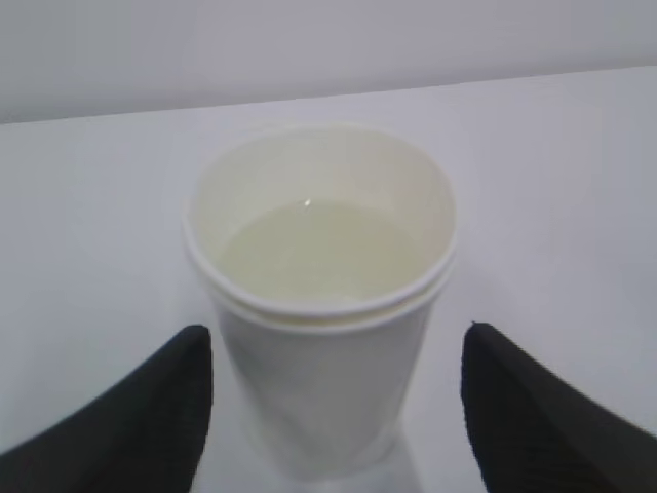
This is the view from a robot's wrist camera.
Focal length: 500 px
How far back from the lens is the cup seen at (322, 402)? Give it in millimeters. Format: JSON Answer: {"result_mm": 167}
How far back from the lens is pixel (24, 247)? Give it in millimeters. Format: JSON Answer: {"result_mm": 235}
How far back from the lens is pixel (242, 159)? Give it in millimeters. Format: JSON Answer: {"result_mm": 302}
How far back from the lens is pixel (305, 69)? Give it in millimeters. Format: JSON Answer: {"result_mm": 402}
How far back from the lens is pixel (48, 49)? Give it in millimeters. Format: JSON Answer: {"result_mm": 344}
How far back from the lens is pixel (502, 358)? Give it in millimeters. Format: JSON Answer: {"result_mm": 98}
